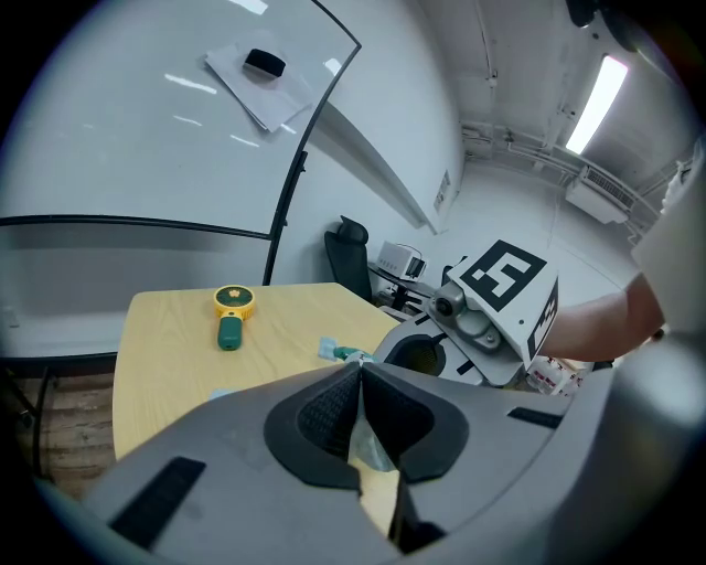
Depth to point (385, 185), please. [m] Roughly is fine.
1.32 m or so.
Of point (367, 281) and point (222, 179), which sits deeper in the scene?
Point (367, 281) lies farther out.
Point (342, 204) vs point (403, 201), which is nearer the lens?
Point (342, 204) sits closer.
Could you tell me how far apart point (222, 179) and point (385, 185) really are, in m? Roughly is fine.
I'd say 1.28 m.
Is point (362, 311) more remote from the camera than point (455, 349)? Return a boolean.
true
Quick check: how far is point (342, 204) from point (362, 311), in m? Roughly is fine.
They're about 0.87 m apart.
